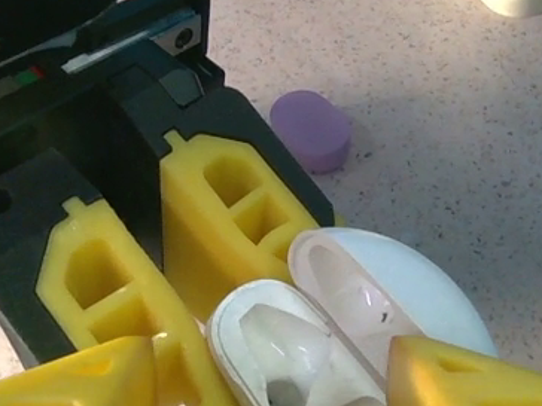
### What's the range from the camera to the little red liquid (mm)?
little red liquid not visible

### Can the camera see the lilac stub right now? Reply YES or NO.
YES

